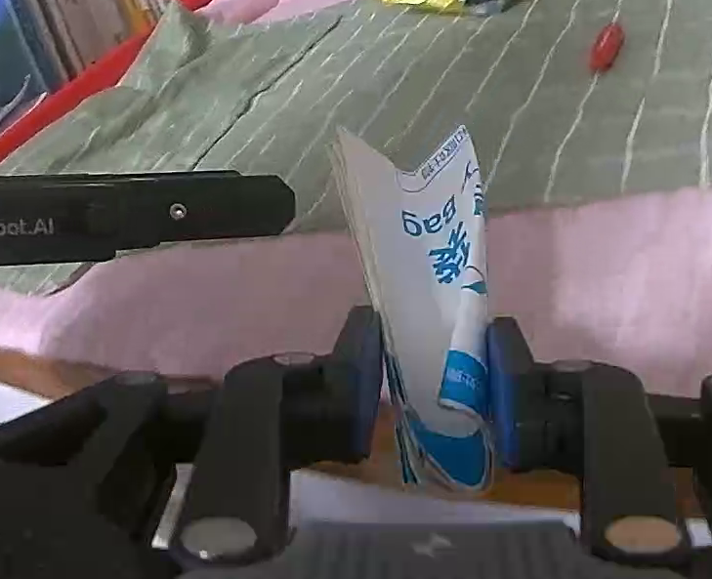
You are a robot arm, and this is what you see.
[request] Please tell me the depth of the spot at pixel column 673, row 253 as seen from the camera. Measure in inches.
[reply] 8.0 inches
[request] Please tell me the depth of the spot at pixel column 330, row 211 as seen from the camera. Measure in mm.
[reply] 316 millimetres
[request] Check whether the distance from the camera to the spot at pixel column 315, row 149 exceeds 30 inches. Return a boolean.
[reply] false
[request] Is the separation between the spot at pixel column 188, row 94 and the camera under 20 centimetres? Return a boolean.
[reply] false
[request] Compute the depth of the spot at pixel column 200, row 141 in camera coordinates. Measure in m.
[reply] 0.454 metres
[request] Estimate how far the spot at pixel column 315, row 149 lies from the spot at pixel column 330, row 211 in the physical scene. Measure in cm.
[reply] 6.9 centimetres
